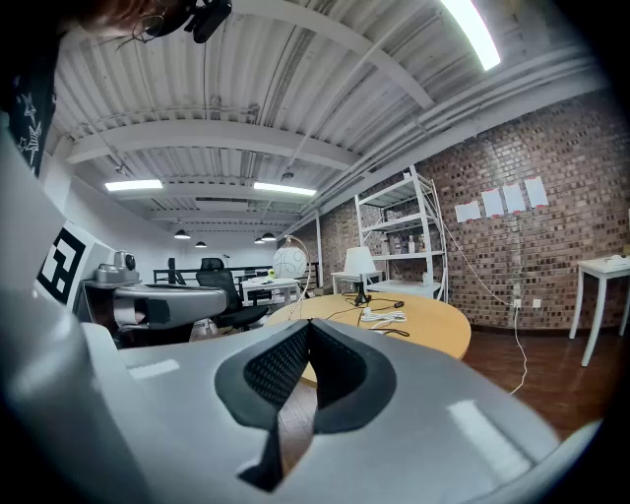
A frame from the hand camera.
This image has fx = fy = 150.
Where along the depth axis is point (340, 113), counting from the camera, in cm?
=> The depth is 147.5 cm.
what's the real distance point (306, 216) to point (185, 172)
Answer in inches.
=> 124.8 in or so.
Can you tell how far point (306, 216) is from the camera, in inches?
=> Roughly 169.8 in.
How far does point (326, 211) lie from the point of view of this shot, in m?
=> 3.699 m from the camera.
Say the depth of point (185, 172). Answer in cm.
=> 211.1 cm from the camera.
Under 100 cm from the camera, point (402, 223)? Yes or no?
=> No
